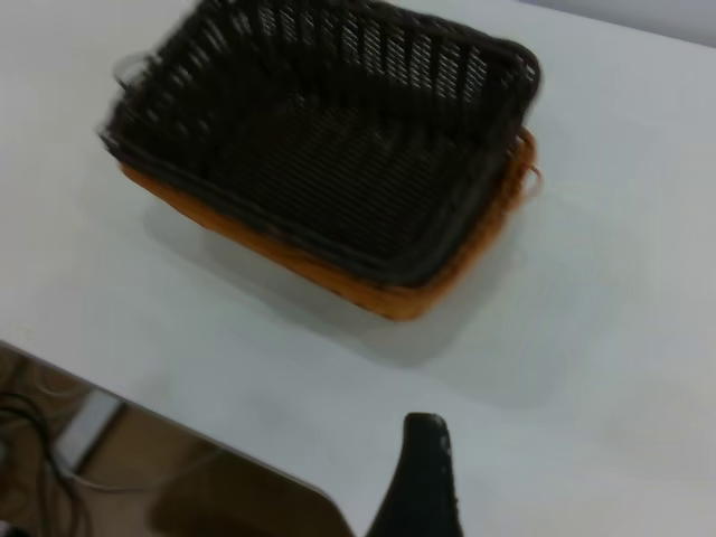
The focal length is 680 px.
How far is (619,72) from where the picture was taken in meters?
0.655

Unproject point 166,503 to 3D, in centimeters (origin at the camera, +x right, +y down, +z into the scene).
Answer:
(-31.3, 38.7, 115.5)

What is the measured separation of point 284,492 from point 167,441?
0.234 m

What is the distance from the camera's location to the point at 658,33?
69.9 centimetres

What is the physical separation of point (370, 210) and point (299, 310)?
101 mm

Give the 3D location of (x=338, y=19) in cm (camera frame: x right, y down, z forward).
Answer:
(-1.1, -20.2, 54.2)

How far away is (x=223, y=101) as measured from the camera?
607 millimetres

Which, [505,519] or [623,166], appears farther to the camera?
[623,166]

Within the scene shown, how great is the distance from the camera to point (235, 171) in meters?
0.593

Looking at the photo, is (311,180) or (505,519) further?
(311,180)

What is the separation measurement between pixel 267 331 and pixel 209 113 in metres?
0.202

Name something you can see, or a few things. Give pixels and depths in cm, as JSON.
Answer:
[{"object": "pale box", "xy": [67, 432], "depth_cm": 123.4}, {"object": "stacked baskets", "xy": [324, 157], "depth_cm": 59.3}]

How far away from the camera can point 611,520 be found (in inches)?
17.74

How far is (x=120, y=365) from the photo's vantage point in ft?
1.764

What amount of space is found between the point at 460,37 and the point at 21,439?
110.9cm

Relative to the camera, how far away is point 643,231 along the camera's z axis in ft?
1.848

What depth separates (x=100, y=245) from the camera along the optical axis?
59.8 centimetres
